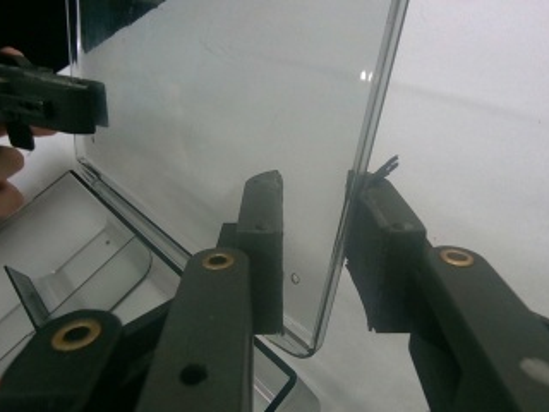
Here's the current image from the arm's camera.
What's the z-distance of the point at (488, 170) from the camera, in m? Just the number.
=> 0.177
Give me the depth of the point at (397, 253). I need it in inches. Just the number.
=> 2.9
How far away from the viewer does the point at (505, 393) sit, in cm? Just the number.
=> 4.3
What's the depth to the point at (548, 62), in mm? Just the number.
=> 209
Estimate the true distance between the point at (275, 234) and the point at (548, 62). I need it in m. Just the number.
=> 0.224
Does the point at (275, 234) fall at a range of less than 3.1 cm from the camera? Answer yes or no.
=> No
